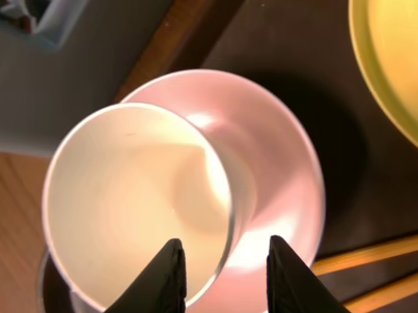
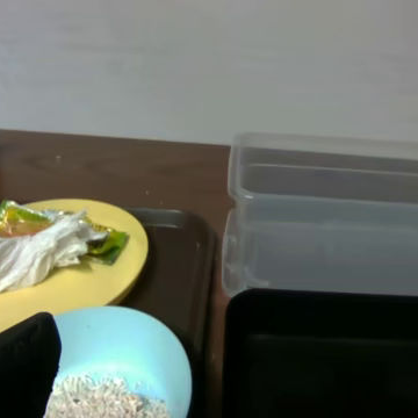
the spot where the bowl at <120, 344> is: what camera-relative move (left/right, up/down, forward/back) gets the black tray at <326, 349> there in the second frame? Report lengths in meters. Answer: Left by 0.146 meters, up by 0.016 meters, back by 0.032 meters
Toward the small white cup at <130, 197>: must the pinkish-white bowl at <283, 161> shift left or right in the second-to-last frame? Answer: Left
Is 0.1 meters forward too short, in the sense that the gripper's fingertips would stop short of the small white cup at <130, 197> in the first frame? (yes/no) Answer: No
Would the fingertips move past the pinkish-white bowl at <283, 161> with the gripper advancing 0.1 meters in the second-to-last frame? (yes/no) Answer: Yes
